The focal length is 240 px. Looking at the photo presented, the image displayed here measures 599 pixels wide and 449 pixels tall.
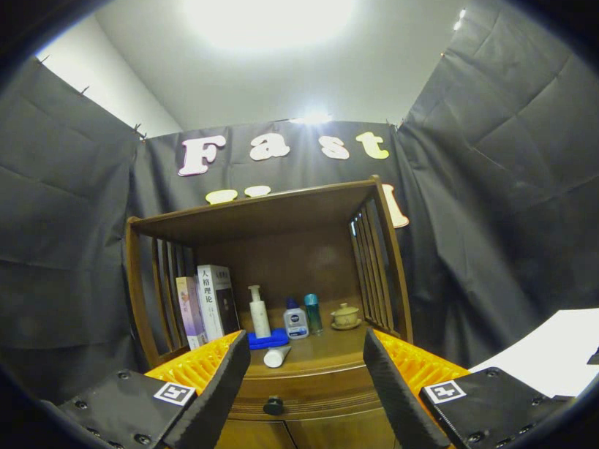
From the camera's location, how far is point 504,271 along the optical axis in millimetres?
711

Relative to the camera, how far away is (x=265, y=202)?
468 millimetres

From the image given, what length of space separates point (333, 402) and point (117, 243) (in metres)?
1.107

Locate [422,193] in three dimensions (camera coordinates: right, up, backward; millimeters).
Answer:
(755, 231, -1335)

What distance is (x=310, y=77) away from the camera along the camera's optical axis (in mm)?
2252

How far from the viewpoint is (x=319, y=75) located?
220.9 centimetres

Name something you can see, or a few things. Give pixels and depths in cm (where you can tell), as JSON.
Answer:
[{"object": "tall white pump bottle", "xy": [258, 313], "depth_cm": 61.2}, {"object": "short blue-and-white bottle", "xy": [295, 322], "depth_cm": 59.8}, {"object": "brown wooden drawer", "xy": [304, 394], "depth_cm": 32.2}, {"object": "white tube", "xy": [276, 357], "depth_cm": 38.8}, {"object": "brown wooden countertop", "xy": [340, 346], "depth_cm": 47.6}, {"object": "wooden cabinet", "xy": [304, 434]}]

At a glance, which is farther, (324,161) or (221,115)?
(221,115)

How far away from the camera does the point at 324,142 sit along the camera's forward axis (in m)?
1.575

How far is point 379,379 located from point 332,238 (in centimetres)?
68.2

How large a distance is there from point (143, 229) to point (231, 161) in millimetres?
1002

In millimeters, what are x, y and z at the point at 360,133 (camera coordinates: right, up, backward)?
(465, 825, -1713)

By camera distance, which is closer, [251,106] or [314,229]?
[314,229]

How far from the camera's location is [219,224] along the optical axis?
561mm

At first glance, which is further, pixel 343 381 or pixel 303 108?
pixel 303 108

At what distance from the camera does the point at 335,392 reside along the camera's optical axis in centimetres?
32.2

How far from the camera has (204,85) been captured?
2.238m

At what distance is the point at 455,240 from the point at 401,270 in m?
0.850
